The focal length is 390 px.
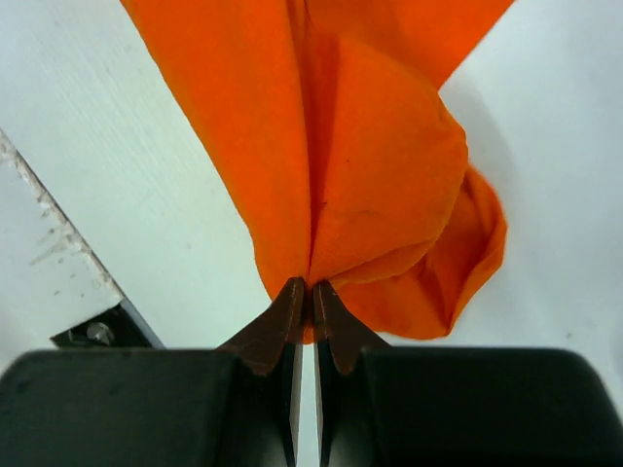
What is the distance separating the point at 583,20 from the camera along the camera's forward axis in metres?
0.22

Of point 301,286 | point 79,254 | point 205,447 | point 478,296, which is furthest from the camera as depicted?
point 79,254

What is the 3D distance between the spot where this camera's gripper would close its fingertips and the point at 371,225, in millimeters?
54

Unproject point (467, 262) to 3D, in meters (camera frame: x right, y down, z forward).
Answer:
(0.111, 0.021, 0.266)

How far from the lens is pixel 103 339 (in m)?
0.38

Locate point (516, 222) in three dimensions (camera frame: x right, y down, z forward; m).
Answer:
(0.145, -0.007, 0.265)

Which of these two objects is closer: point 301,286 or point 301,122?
point 301,286

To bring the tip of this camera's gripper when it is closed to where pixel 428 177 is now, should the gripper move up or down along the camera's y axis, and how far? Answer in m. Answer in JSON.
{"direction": "up", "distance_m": 0.051}

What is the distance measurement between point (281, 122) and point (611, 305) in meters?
0.27

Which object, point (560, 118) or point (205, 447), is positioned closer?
point (205, 447)

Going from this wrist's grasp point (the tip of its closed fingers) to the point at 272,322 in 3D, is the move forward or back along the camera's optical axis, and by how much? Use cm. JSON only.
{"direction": "back", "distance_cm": 5.3}

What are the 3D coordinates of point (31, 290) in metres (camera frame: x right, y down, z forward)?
(-0.282, 0.060, 0.387)

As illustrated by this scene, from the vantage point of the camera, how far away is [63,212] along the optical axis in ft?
1.12

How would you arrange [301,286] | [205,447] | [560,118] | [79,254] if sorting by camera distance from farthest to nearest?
[79,254], [560,118], [301,286], [205,447]

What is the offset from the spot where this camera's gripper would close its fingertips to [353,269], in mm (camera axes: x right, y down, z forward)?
(20, -4, 21)

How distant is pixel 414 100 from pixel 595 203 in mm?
147

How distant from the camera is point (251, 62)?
0.21 metres

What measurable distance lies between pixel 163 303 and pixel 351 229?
248 mm

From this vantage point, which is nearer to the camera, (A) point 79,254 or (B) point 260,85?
(B) point 260,85

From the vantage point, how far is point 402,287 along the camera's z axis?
27.7 centimetres

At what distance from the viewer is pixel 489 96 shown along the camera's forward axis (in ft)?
0.79

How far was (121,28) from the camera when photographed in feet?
0.89

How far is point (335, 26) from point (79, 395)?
0.789ft

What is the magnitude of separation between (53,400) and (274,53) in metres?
0.20

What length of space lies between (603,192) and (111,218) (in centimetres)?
37.5

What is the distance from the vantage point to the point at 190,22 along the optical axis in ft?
0.71

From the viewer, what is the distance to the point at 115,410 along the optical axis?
3.0 centimetres
